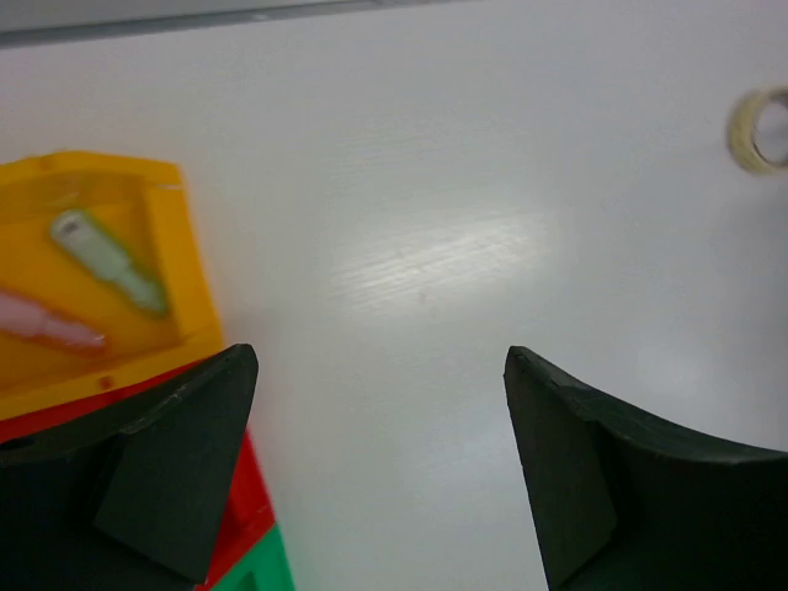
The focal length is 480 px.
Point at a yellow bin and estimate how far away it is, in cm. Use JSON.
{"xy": [136, 196], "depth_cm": 29.7}
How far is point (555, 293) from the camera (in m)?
0.403
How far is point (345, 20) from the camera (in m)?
0.345
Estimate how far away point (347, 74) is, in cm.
34.7
